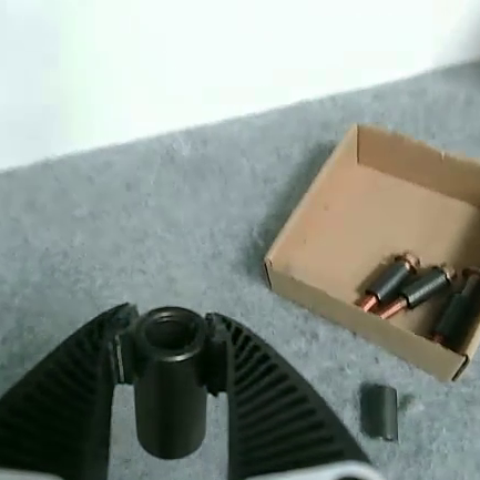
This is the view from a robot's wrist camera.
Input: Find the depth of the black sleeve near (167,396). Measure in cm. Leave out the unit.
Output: 11.3
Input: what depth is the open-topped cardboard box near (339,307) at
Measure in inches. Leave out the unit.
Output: 14.4
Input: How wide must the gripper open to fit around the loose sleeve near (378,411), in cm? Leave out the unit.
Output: 2.5
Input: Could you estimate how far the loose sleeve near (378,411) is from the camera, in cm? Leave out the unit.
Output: 34.1
